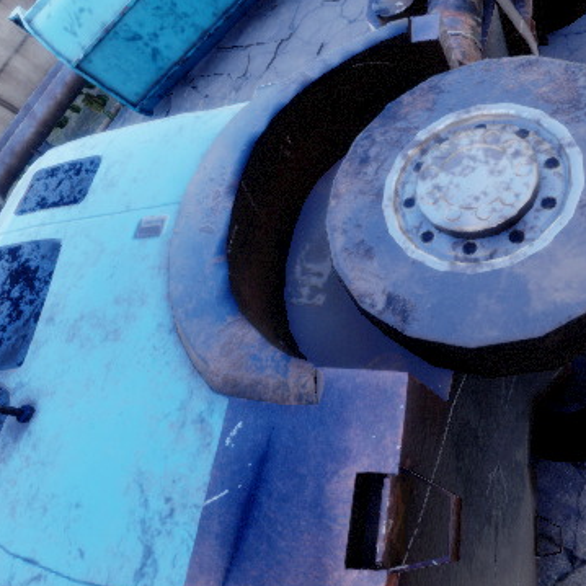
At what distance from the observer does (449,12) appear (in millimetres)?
2697

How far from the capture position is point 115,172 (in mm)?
2921

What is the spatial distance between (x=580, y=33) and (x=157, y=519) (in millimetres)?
5791

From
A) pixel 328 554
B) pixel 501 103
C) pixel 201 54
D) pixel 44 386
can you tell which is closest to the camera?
pixel 328 554

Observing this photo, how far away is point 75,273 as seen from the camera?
2.71 m

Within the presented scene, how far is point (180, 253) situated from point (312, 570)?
1299 millimetres

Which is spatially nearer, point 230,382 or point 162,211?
point 230,382

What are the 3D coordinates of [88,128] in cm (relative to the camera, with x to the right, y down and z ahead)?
(-515, -430, 1366)

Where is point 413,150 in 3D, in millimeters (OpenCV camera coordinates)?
(500, -588, 2048)

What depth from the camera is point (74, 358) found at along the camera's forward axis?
96.6 inches

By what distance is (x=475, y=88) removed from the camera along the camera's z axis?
6.54 ft

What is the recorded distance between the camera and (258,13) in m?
10.1

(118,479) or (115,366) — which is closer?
(118,479)

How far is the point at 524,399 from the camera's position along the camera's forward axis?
129 inches

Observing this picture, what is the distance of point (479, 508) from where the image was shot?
2.34 meters

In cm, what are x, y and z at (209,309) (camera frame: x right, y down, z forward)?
(-31, 5, 207)

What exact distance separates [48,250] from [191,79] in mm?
8078

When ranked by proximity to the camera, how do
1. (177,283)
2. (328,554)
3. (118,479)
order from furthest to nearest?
1. (177,283)
2. (118,479)
3. (328,554)

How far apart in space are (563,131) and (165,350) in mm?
1732

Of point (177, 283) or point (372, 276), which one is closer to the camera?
point (372, 276)

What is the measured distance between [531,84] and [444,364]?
1.14m

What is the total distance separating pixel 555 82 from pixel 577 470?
9.83ft

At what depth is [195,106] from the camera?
33.3 feet
